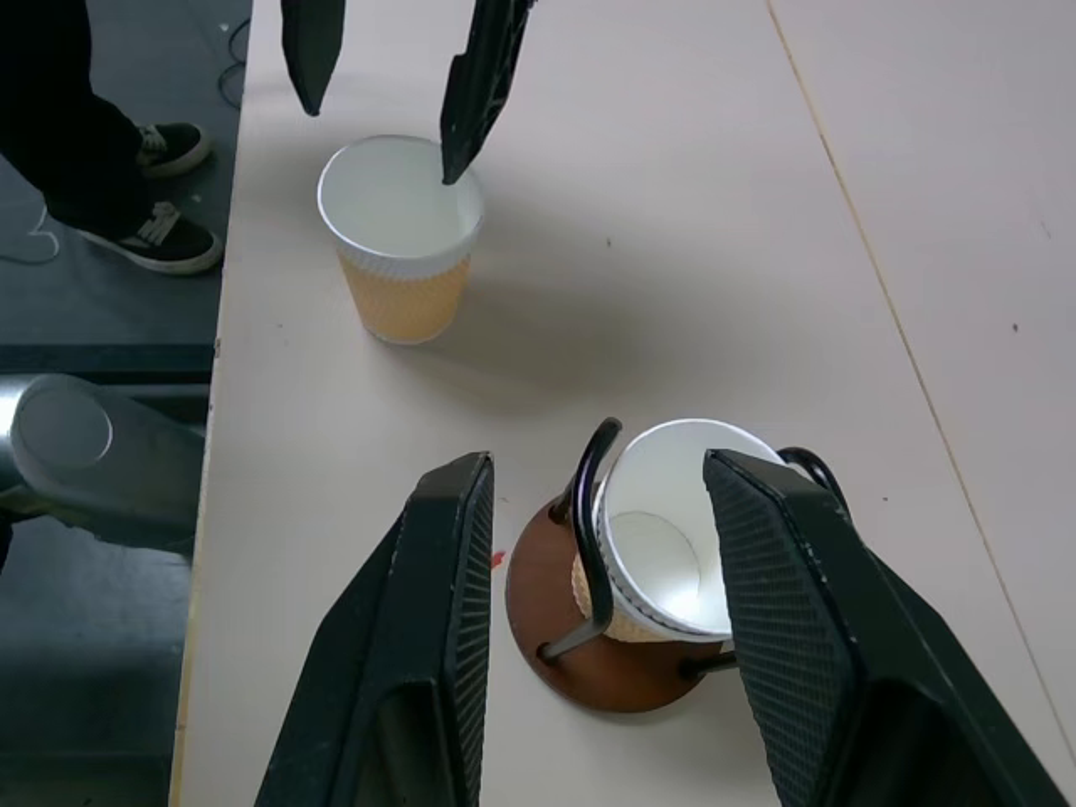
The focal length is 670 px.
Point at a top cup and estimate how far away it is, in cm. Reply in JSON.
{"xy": [406, 227], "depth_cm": 34.8}
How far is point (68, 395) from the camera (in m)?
0.443
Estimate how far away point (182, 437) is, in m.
0.528
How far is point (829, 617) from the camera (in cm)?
6.4
